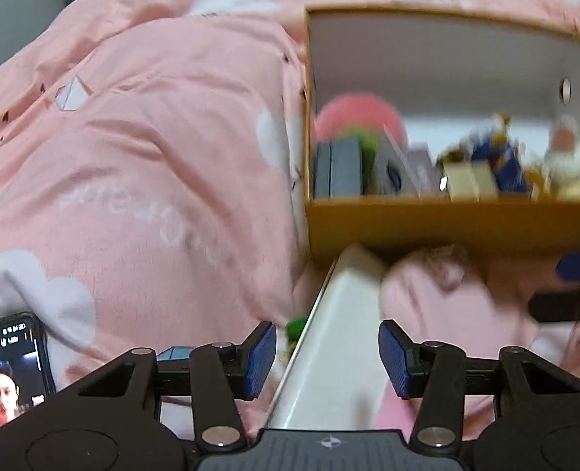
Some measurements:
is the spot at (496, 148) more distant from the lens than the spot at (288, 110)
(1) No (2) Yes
(1)
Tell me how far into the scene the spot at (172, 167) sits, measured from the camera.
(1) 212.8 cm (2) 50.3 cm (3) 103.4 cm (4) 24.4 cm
(4)
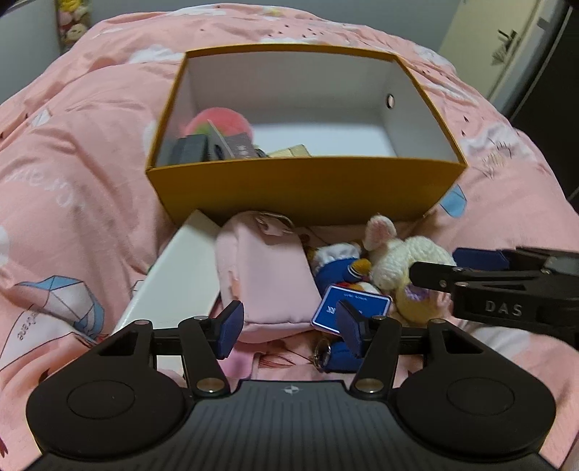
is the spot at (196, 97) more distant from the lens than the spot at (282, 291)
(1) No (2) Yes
(2)
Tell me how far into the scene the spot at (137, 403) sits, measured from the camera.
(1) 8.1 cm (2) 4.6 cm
(2)
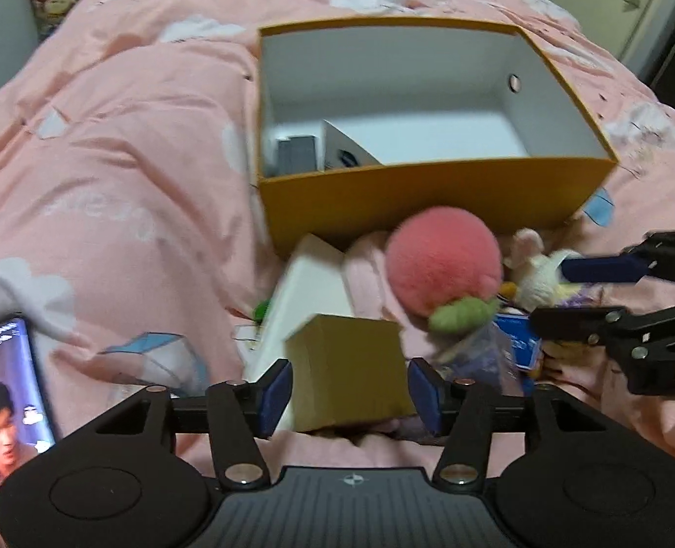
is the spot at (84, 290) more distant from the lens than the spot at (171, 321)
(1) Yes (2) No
(2)
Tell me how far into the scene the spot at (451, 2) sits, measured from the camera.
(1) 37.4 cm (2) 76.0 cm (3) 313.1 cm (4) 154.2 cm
(2)
